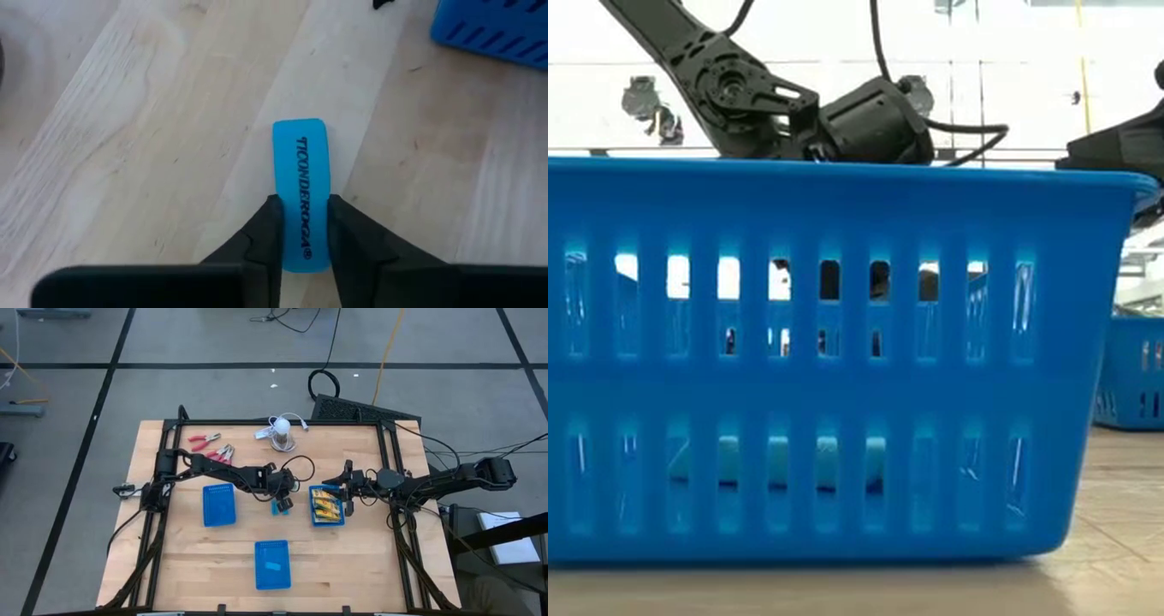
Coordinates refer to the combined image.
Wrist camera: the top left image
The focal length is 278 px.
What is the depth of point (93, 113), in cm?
11.7
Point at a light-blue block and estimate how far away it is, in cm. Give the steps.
Position in the image: (302, 174)
Endpoints: (298, 119), (309, 272)
Size in pixels = sqrt((309 - 298)**2 + (272 - 119)**2) = 153 px
True size ~ 5.5 cm
Depth = focal length * true size / size in pixels = 278 * 5.5 / 153 = 10.0 cm
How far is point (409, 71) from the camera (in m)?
0.114
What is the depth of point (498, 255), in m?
0.098
